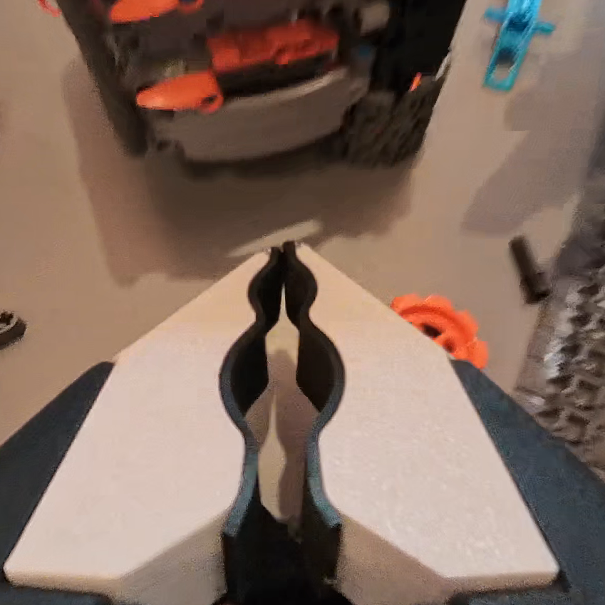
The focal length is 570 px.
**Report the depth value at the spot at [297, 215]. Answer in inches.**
approx. 8.4 in

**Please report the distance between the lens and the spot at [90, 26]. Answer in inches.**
approx. 5.2 in

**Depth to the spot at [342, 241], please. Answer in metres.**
approx. 0.209 m

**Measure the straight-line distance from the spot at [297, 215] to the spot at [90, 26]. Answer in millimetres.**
approx. 99 mm

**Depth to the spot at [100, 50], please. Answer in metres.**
approx. 0.138 m

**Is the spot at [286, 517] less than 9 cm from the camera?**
no

